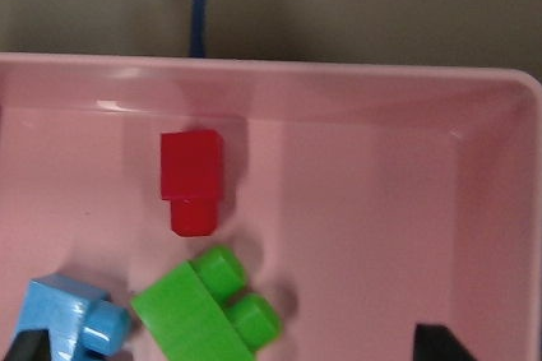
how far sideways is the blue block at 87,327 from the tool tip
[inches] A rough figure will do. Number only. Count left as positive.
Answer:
3
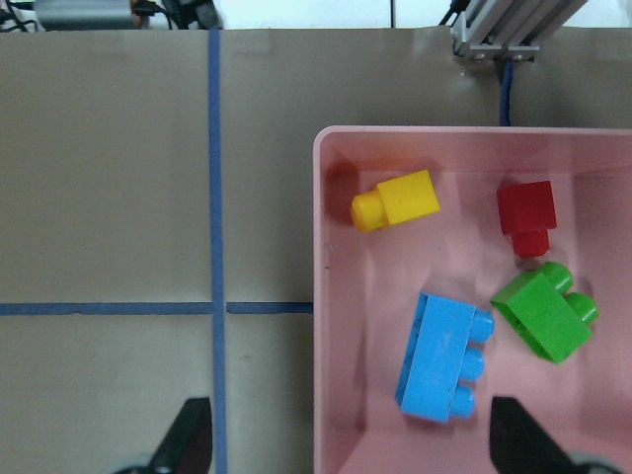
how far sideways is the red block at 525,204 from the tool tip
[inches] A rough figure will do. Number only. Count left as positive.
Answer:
-6
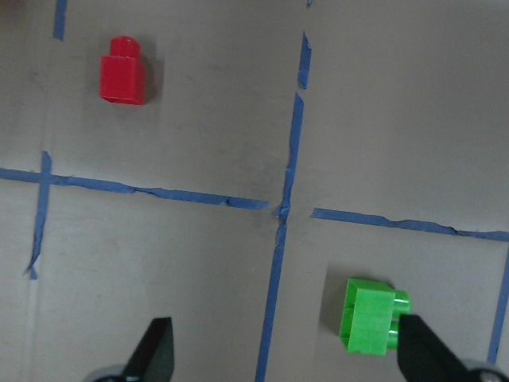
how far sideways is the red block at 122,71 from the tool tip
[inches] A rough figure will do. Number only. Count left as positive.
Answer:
5
